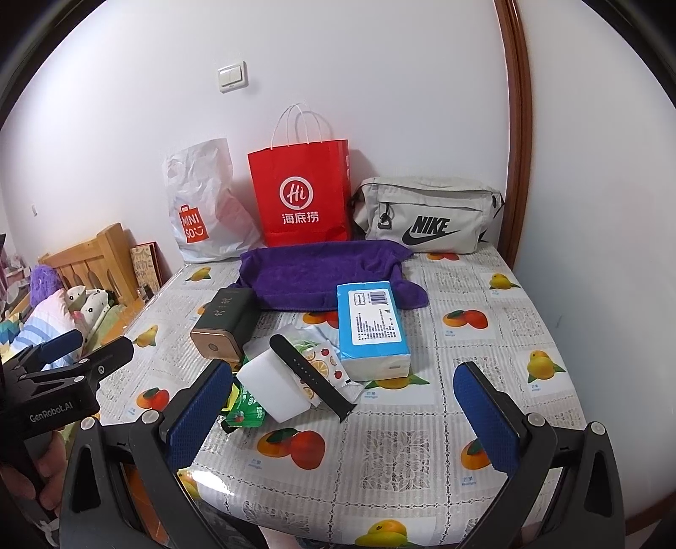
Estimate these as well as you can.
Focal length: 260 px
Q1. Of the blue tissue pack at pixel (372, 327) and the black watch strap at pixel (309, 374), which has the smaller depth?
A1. the black watch strap

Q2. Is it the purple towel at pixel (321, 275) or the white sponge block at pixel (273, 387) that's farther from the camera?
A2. the purple towel

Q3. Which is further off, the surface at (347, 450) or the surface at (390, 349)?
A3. the surface at (390, 349)

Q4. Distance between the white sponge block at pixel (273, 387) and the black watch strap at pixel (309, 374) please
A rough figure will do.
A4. 5 cm

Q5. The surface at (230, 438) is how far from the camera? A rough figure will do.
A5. 27 cm

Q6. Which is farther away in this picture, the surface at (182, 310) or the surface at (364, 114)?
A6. the surface at (364, 114)

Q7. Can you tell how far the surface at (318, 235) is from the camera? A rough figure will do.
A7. 65 cm

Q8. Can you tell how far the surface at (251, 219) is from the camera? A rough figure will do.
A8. 67 cm

